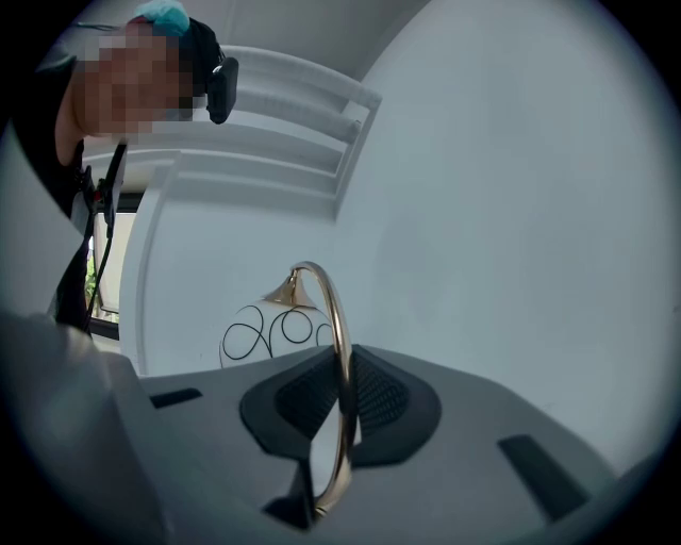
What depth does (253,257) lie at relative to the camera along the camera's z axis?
667 millimetres

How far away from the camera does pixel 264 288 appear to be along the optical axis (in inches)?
26.30

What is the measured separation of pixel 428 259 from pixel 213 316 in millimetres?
795

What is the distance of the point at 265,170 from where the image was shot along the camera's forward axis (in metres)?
0.750

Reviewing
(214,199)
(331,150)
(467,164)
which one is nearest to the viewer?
(467,164)

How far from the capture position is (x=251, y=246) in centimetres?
66.9

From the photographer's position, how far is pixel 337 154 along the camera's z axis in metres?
0.862

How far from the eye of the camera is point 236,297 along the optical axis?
0.607m

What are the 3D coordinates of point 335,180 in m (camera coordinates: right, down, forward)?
(-0.043, -0.557, 0.929)

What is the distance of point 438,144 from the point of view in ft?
1.053

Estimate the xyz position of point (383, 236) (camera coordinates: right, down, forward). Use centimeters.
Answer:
(13.6, -10.8, 51.7)

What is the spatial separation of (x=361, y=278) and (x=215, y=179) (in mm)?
859

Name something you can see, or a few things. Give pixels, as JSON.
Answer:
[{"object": "shade", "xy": [270, 335]}, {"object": "stem", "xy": [342, 409]}]

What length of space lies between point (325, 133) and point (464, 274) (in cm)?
90.2

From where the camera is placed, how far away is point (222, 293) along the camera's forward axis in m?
0.582

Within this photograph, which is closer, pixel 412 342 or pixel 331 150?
pixel 412 342

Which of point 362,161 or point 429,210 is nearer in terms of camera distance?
point 429,210

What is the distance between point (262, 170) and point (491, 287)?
104.0cm
